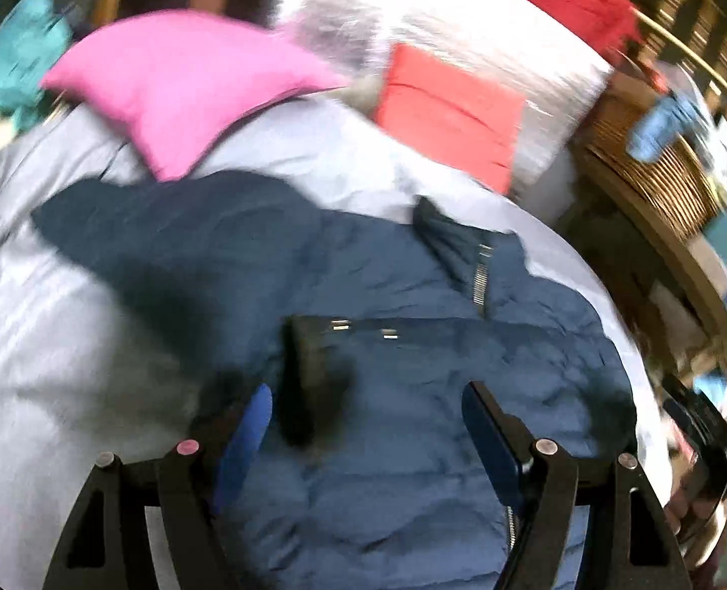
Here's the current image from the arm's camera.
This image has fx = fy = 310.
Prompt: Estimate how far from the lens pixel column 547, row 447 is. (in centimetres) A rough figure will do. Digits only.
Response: 7

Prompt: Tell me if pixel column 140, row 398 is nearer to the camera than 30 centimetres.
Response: Yes

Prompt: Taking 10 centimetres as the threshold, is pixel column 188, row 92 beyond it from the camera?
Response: Yes

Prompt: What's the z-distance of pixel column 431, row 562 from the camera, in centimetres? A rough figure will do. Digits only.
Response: 13

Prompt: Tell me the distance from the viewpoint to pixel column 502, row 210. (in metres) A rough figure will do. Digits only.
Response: 0.60

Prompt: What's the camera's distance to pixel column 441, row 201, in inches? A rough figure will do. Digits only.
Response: 19

